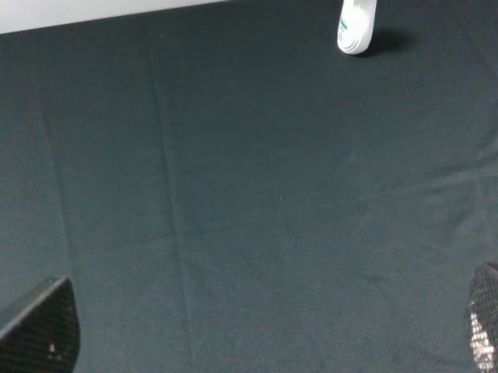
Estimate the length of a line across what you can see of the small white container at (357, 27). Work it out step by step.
Actual size ≈ 4.1 cm
Edge pixels: (339, 24), (373, 28)
Size in the image = √((373 - 339)² + (28 - 24)²) = 34 px
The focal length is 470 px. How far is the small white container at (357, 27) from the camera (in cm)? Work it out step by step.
Depth = focal length × actual size / size in the image = 470 × 4.1 / 34 = 56.7 cm
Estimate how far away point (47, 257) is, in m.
0.47
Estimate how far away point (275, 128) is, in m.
0.55
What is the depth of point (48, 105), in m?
0.58
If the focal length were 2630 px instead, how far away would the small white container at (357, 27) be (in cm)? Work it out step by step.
Depth = focal length × actual size / size in the image = 2630 × 4.1 / 34 = 317.1 cm
